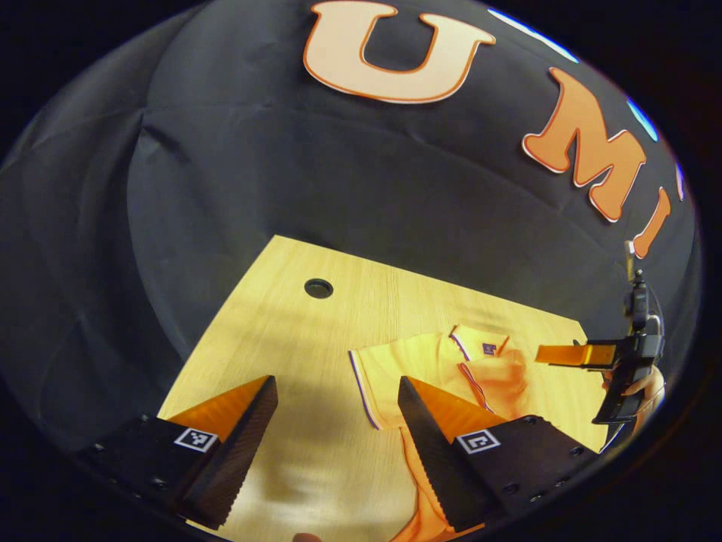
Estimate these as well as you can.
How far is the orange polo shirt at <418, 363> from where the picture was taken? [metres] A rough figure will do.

Its depth is about 0.39 metres.

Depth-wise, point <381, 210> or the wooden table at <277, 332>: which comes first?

That's the wooden table at <277, 332>.

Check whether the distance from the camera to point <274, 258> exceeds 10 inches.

yes

